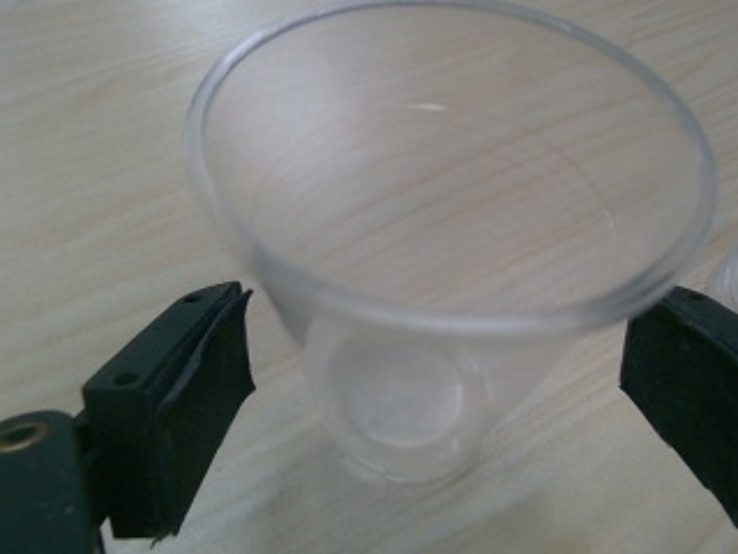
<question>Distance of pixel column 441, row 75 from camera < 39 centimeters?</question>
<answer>Yep.</answer>
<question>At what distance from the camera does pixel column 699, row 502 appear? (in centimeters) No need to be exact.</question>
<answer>Its depth is about 13 centimeters.</answer>
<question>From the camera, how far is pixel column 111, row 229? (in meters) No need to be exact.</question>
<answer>0.18 meters from the camera.</answer>
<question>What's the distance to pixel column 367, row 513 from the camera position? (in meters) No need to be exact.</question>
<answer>0.13 meters.</answer>
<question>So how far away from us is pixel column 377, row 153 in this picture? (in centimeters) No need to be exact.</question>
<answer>I'd estimate 21 centimeters.</answer>
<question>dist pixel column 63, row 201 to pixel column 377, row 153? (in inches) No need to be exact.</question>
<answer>5 inches or so.</answer>
